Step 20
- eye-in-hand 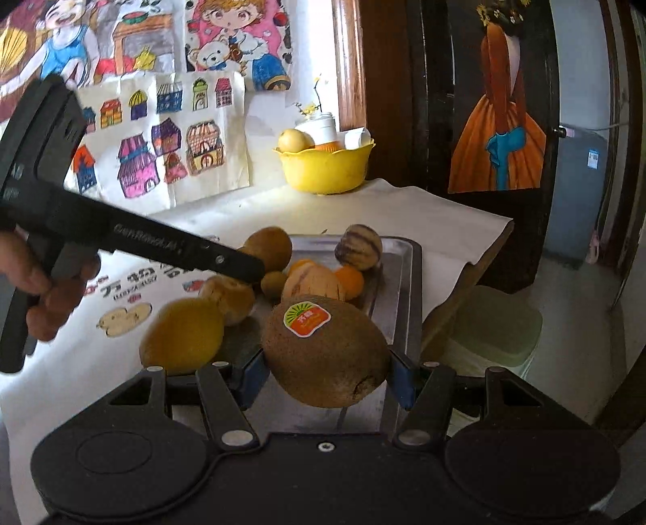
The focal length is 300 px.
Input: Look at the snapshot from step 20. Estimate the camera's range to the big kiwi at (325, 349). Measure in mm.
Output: In camera coordinates, the big kiwi at (325, 349) has a depth of 109 millimeters.
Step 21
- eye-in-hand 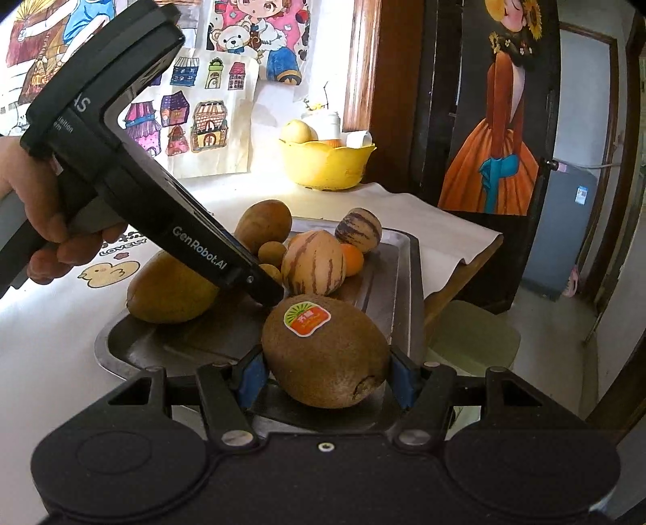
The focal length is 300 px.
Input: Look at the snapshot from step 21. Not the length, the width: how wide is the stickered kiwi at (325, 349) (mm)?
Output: The estimated width of the stickered kiwi at (325, 349) is 45 millimeters.
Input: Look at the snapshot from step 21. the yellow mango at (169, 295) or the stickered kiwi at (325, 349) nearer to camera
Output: Out of the yellow mango at (169, 295) and the stickered kiwi at (325, 349), closest to the camera is the stickered kiwi.
